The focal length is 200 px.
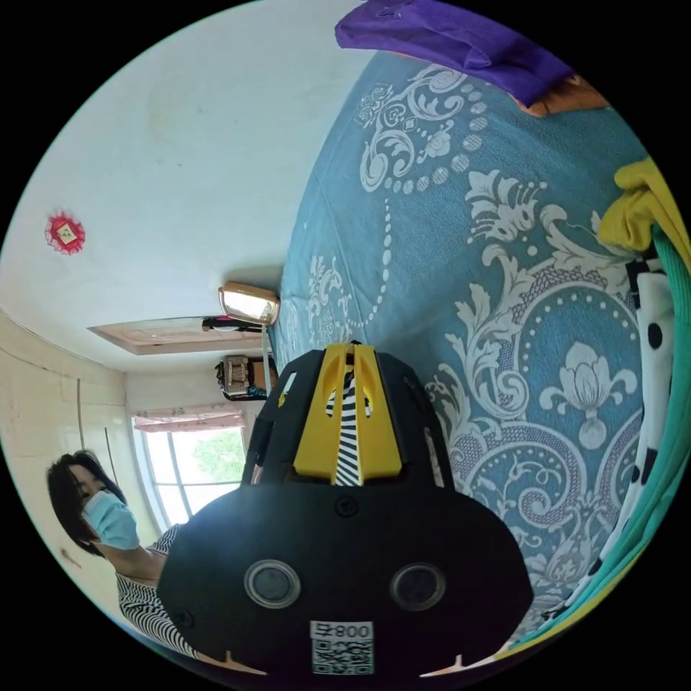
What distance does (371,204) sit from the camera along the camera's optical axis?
257 mm

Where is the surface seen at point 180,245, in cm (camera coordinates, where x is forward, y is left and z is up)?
(64.0, 74.9, 46.7)

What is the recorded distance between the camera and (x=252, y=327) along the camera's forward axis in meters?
1.58

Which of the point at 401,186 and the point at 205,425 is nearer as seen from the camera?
the point at 401,186

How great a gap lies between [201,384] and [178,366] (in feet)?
1.78

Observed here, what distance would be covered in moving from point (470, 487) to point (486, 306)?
0.16 meters

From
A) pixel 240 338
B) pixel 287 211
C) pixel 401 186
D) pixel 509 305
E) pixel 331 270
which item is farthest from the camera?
pixel 240 338

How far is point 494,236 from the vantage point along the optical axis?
0.370 ft

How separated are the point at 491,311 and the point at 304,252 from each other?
1.999ft

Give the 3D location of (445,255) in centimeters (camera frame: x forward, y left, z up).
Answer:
(15.9, -8.9, 8.6)

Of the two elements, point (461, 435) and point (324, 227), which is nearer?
point (461, 435)

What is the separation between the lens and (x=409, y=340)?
218 millimetres

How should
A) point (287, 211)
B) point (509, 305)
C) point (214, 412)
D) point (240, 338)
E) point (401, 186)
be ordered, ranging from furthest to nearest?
point (214, 412) → point (240, 338) → point (287, 211) → point (401, 186) → point (509, 305)

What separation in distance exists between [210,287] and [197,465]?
3648mm

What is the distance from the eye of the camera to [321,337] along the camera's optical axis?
508 mm

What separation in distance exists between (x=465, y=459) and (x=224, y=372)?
9.917ft

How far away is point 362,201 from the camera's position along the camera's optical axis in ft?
0.91

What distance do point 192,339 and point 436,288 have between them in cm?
265.0

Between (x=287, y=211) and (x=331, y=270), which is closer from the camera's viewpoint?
(x=331, y=270)

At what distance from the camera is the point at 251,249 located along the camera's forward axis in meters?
0.82

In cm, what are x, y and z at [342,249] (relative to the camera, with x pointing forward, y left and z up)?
(35.9, 1.1, 19.2)

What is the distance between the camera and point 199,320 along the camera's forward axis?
1.45 metres

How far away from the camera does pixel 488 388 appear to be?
132 millimetres
